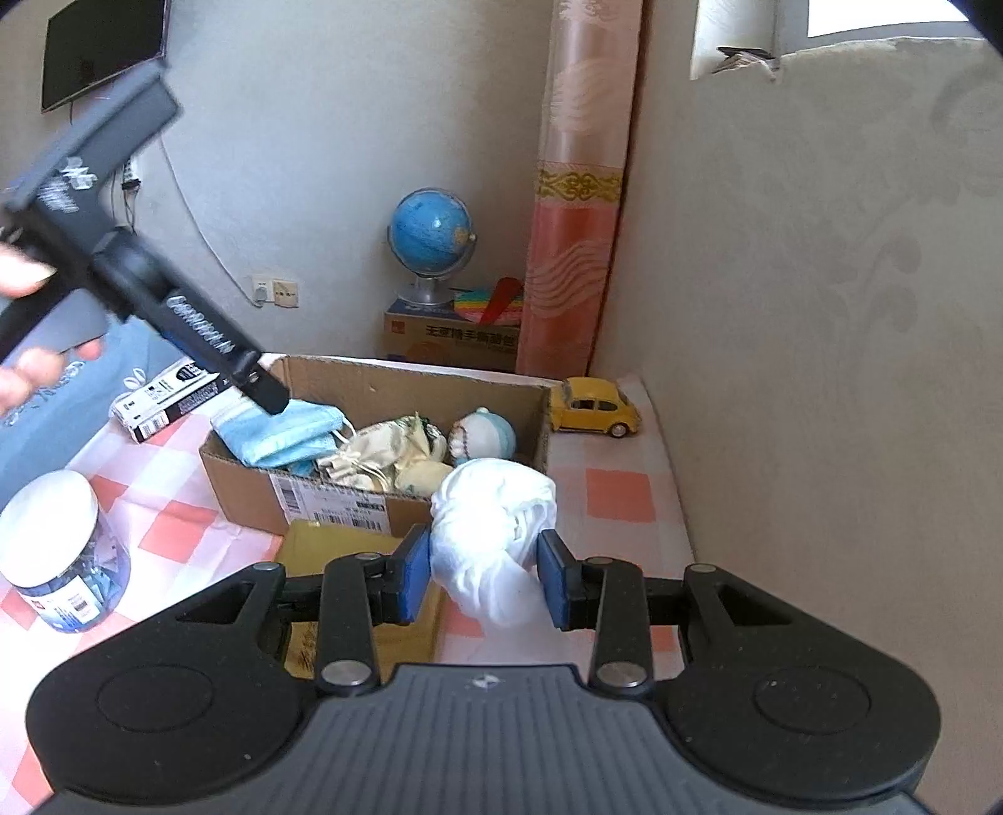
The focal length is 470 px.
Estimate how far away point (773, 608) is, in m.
0.069
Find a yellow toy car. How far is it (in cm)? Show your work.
Pixel: (583, 403)
Edge pixels: (592, 430), (598, 379)
Apparent size = sqrt((598 - 592)^2 + (430 - 379)^2) = 51 px
Physical size ≈ 4.9 cm
Distance from the camera = focal length * physical size / apparent size = 470 * 4.9 / 51 = 45.2 cm
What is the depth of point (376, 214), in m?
1.150
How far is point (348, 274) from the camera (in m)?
1.257
